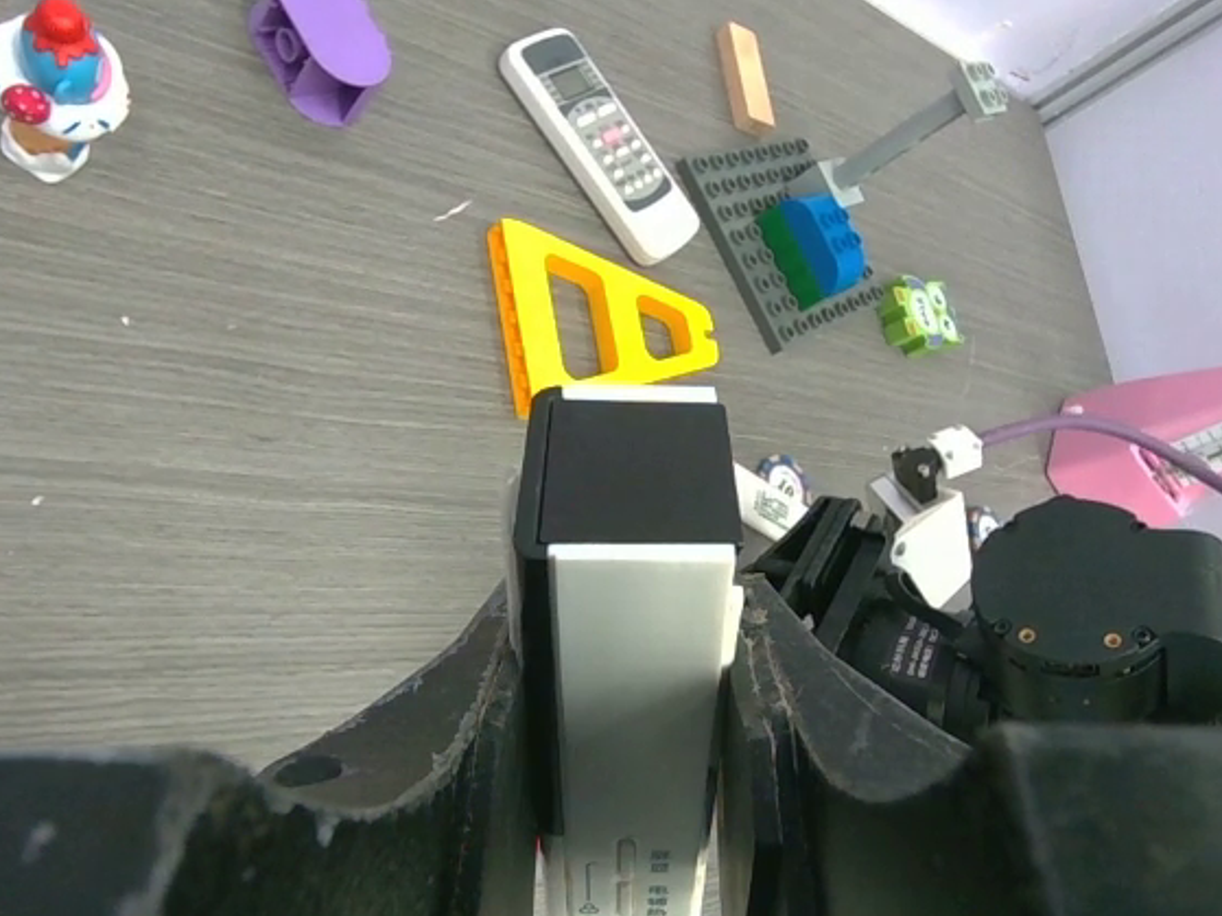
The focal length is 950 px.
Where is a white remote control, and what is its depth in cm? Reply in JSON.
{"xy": [549, 73], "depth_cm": 49.5}
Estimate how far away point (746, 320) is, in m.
0.560
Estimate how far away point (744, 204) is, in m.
0.575
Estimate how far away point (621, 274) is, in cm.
48.1
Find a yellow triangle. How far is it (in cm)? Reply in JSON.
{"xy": [536, 259], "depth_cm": 44.9}
